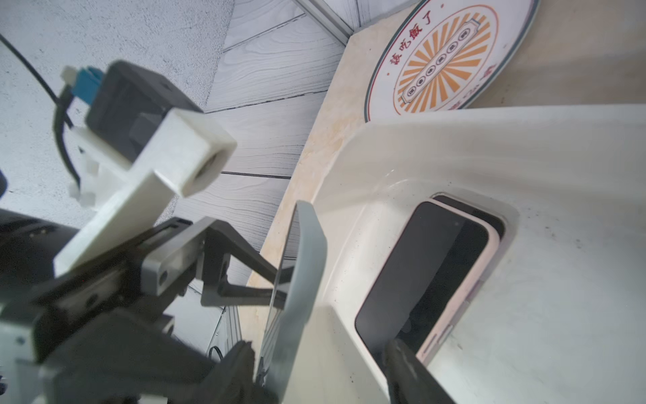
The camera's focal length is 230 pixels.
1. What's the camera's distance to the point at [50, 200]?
43.5 cm
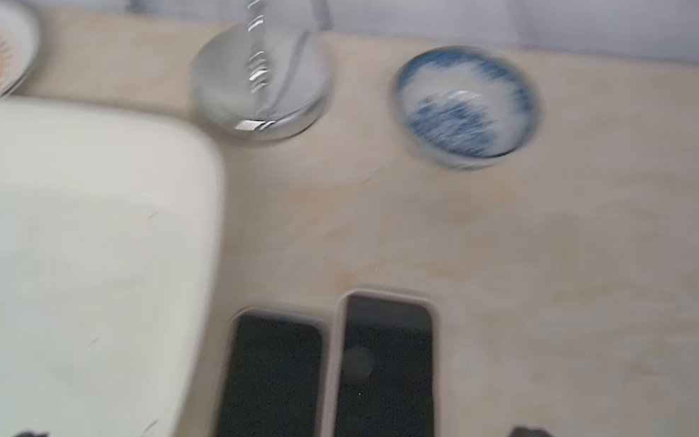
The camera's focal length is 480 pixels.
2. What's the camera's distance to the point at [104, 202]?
38.7 cm
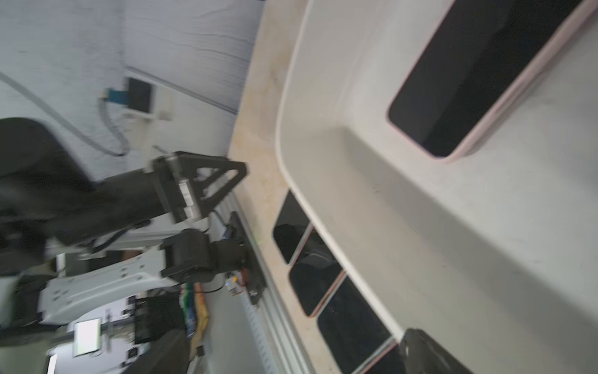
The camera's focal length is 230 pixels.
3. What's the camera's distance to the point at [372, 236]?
18.4 cm
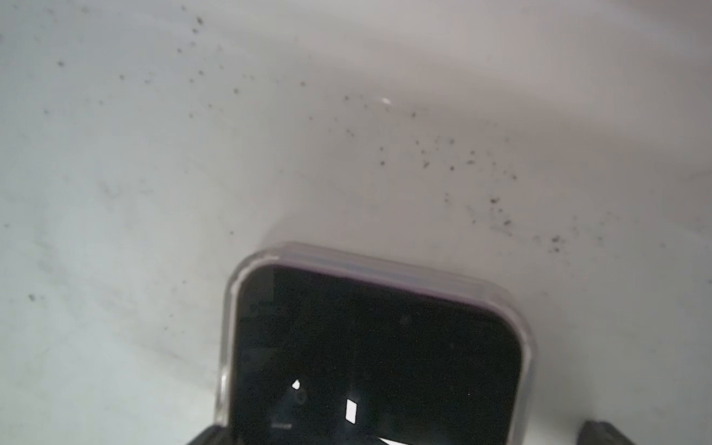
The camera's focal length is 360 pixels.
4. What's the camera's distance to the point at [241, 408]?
10.5 cm
